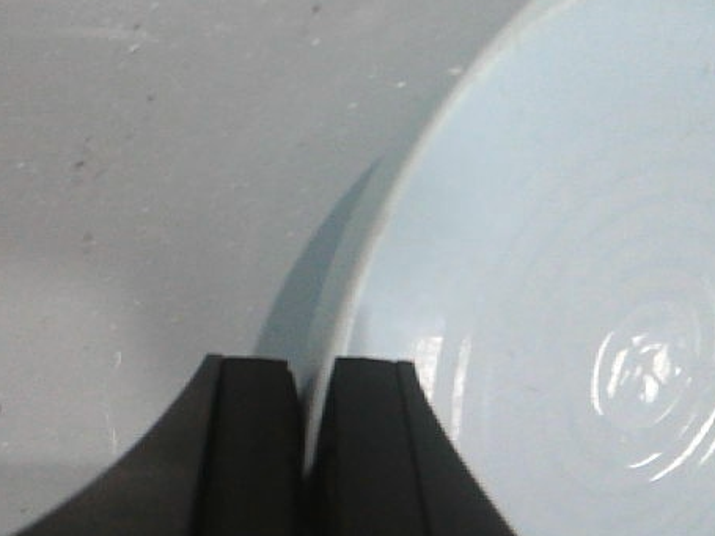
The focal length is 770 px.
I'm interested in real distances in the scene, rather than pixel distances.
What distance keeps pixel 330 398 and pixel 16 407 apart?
0.258 feet

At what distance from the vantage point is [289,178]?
0.157 m

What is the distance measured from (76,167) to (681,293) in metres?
0.129

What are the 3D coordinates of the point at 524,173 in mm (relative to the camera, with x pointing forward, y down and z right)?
(148, -18, 31)

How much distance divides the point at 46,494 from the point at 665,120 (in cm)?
14.5

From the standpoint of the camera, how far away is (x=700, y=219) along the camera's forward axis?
6.60 inches

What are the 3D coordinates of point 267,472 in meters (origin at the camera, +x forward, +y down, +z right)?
(0.088, 0.023, -0.010)

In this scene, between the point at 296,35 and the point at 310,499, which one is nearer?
the point at 310,499

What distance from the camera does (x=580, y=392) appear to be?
168 millimetres

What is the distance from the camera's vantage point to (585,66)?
145 mm

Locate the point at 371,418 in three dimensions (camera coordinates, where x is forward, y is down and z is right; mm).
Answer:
(100, 19, 2)

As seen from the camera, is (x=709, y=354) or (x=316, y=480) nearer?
(x=316, y=480)

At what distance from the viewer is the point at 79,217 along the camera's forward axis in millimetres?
146

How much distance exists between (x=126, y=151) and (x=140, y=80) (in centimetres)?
1.4

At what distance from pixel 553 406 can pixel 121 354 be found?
9.0cm

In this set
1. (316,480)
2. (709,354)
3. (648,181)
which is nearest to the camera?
(316,480)

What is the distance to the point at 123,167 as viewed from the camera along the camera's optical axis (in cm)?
14.6

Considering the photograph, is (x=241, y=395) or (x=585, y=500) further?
(x=585, y=500)

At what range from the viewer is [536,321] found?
0.522 ft

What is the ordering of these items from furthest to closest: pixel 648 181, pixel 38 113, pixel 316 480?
pixel 648 181
pixel 38 113
pixel 316 480

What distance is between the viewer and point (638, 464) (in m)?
0.179

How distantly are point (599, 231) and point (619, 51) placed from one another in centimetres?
3.5

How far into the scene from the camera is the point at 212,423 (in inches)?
3.76
